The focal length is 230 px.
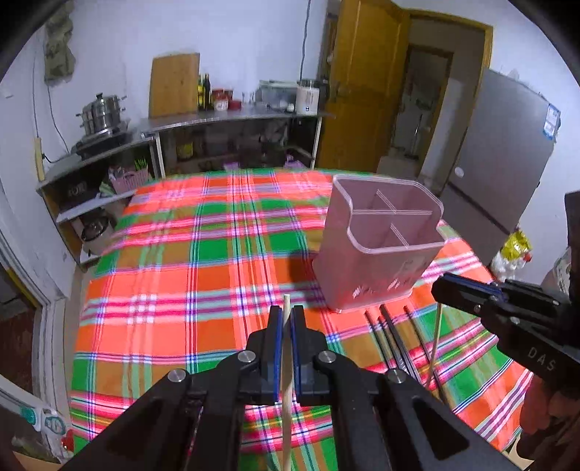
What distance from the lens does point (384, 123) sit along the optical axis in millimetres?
1802

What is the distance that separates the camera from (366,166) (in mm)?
2054

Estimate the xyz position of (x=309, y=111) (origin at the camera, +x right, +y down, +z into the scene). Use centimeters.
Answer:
(12.7, -79.7, 128.4)

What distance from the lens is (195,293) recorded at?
10.40 inches

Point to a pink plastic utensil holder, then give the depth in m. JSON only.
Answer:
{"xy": [379, 251], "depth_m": 0.210}

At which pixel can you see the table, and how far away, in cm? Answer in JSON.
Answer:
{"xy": [162, 254], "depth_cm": 30.4}

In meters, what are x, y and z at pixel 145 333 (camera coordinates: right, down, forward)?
(-0.173, 0.113, 0.209)

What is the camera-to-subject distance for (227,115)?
1.106m

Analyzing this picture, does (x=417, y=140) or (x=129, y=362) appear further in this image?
(x=417, y=140)

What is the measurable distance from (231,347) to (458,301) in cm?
22.0

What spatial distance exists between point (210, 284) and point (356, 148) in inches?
74.16

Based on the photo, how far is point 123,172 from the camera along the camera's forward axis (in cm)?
90.9

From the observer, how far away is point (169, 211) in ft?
1.286

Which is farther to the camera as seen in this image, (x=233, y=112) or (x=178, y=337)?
(x=233, y=112)

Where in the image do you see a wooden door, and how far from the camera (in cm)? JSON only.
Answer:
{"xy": [364, 82], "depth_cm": 140.9}

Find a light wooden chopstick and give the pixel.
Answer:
(287, 408)

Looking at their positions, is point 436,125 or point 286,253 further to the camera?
point 436,125

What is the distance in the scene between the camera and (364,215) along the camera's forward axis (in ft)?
0.775

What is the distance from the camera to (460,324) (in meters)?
0.263

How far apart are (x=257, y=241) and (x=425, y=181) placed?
2970mm

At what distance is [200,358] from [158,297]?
10.4 cm

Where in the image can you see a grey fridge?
(503, 152)
